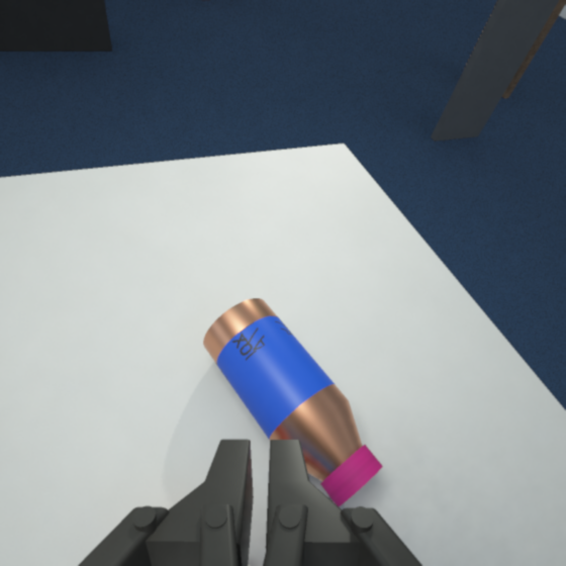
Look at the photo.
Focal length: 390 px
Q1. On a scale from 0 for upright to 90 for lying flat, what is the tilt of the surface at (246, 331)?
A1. roughly 74°

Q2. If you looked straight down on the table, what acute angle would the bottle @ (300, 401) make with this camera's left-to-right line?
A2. roughly 52°

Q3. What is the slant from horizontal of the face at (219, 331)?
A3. roughly 46°

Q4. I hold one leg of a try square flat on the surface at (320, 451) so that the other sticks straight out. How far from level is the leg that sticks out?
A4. roughly 46°

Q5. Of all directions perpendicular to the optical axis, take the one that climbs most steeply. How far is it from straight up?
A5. roughly 50°

